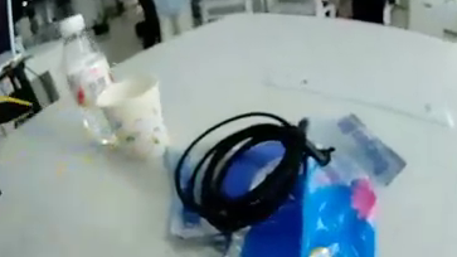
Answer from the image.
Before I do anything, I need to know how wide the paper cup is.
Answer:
approximately 0.058 m
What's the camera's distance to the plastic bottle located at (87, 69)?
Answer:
approximately 0.273 m
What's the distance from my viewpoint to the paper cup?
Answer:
approximately 0.243 m
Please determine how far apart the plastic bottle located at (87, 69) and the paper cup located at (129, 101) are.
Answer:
approximately 0.091 m
